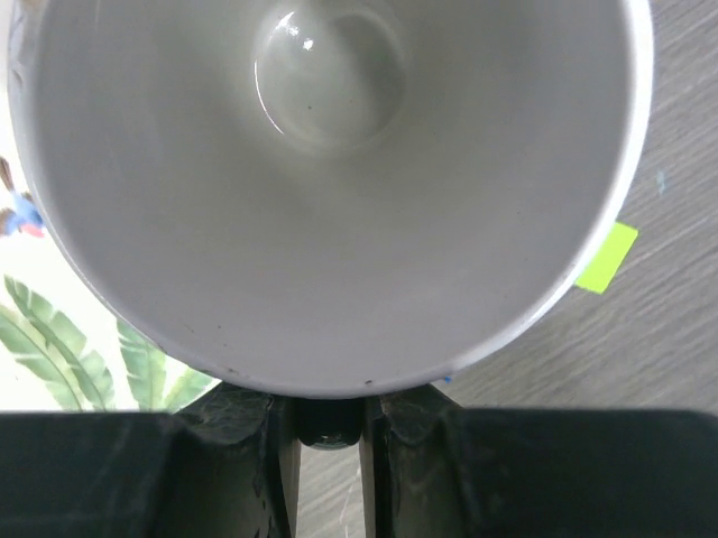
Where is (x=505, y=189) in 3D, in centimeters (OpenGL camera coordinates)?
(3.2, 1.7, -10.6)

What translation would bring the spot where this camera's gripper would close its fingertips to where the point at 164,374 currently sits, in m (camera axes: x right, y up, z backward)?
(-0.069, -0.022, -0.041)

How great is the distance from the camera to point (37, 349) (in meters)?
0.181

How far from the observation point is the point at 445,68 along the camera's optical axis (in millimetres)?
133

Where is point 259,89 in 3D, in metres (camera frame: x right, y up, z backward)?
(-0.032, 0.057, -0.153)

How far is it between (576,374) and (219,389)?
17.5cm

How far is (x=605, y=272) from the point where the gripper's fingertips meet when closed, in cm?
9.8

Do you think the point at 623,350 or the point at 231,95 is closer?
the point at 231,95

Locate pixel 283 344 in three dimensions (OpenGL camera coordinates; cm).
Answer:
(-1.5, -1.5, -9.5)

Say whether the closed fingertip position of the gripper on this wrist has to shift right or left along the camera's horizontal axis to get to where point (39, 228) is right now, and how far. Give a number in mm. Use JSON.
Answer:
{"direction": "left", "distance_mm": 103}

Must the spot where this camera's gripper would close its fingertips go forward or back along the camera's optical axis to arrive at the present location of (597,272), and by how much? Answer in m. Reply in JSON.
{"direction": "forward", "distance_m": 0.022}

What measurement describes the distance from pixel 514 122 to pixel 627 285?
12.6 cm

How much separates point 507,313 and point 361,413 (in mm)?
40

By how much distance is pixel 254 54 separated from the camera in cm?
14.7

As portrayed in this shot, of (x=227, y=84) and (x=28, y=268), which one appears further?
(x=28, y=268)

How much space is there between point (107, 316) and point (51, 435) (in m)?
0.165

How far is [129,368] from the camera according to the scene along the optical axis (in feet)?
0.614

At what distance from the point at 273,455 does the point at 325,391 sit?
15mm

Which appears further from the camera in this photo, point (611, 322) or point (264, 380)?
point (611, 322)

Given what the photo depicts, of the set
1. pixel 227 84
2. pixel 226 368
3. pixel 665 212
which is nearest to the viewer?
pixel 226 368

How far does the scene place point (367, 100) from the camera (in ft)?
0.514

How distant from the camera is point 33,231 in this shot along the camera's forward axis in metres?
0.164

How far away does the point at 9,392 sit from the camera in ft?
0.611

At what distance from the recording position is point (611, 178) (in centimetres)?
8.6

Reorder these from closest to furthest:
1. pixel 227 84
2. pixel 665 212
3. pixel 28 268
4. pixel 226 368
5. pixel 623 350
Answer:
pixel 226 368 → pixel 227 84 → pixel 28 268 → pixel 665 212 → pixel 623 350

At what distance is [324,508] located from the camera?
229 mm
